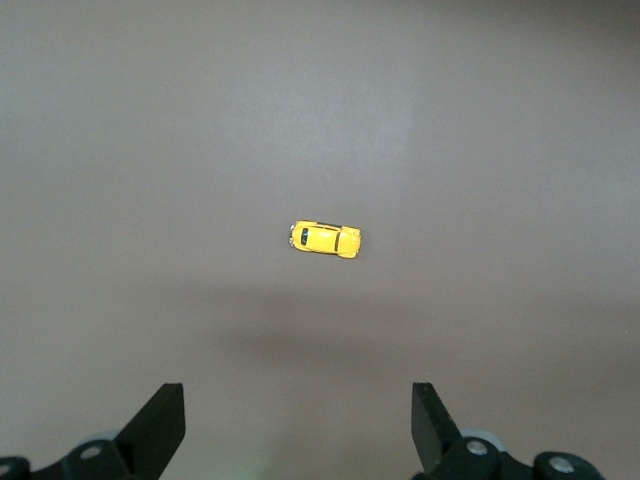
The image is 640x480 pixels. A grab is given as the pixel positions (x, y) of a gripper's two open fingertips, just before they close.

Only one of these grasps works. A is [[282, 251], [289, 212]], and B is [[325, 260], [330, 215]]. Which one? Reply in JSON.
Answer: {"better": "B", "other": "misses"}

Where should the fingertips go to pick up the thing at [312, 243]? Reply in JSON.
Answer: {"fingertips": [[321, 257], [327, 218]]}

